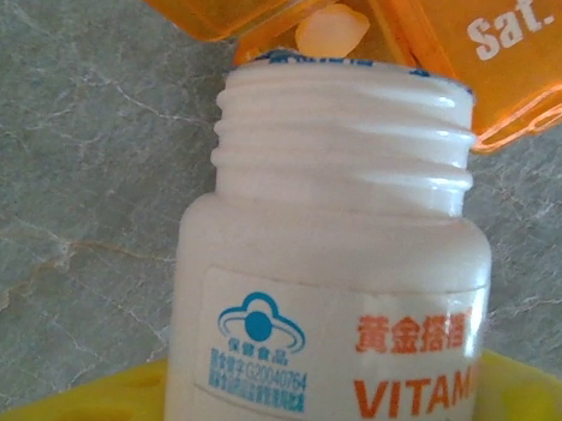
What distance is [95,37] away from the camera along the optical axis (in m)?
0.099

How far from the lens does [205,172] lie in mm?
115

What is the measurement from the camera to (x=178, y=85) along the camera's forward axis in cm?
10.3

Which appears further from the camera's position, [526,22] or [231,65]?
[231,65]

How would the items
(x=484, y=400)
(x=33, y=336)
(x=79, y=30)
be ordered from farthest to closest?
(x=33, y=336), (x=79, y=30), (x=484, y=400)

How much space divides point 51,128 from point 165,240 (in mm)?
38

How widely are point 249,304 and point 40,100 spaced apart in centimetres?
8.0

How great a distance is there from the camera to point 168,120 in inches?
4.25

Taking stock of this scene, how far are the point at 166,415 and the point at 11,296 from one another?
0.095 metres

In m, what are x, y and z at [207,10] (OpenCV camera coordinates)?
(-0.010, -0.028, 0.065)

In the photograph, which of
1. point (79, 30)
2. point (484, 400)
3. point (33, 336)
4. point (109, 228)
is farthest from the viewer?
point (33, 336)

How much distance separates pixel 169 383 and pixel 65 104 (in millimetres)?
70

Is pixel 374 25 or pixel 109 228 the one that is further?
pixel 109 228

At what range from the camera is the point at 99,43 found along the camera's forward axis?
0.099 metres

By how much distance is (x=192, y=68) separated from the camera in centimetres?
10.1

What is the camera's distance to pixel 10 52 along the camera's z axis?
0.101 m

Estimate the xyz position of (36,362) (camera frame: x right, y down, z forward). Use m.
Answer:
(-0.077, 0.048, 0.154)

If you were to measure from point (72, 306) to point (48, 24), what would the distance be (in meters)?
0.080

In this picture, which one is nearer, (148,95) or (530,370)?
(530,370)

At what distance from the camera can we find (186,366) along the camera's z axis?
62 millimetres

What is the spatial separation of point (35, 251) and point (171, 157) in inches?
1.94

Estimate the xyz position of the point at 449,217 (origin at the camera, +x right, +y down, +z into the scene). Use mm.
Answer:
(22, 1, 61)

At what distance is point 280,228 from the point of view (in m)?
0.055
